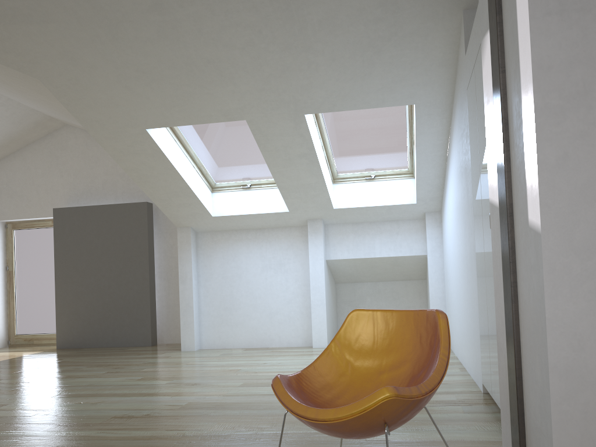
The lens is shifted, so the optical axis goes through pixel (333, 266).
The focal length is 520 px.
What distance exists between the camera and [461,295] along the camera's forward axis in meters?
4.89

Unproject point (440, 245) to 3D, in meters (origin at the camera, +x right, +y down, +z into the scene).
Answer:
(1.38, -0.26, 6.67)

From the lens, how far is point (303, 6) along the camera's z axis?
3849 mm

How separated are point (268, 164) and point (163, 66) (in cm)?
162

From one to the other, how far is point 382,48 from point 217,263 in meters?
4.07

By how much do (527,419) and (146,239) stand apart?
24.2 feet

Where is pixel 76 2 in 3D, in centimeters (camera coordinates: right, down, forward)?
(-192, -196, 385)

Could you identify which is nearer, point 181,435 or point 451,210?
point 181,435

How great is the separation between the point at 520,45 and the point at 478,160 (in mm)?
2027

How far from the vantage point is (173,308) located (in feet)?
27.1

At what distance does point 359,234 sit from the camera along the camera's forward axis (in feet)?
22.9

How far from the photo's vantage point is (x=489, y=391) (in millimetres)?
3421

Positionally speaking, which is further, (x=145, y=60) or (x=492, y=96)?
(x=145, y=60)

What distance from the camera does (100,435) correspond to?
3.09 m

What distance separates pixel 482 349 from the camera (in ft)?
12.1

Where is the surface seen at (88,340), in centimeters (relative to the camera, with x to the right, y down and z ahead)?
(-385, 117, 811)

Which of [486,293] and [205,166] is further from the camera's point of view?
[205,166]

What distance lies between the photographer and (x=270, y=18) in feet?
13.0

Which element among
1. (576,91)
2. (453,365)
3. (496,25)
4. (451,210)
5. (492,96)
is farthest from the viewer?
(451,210)

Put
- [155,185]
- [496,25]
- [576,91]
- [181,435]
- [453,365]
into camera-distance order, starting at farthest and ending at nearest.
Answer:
[155,185] → [453,365] → [181,435] → [496,25] → [576,91]

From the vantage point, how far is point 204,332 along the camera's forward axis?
23.9 ft

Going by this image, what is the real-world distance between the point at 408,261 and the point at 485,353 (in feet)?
11.7

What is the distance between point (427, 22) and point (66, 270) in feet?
22.3
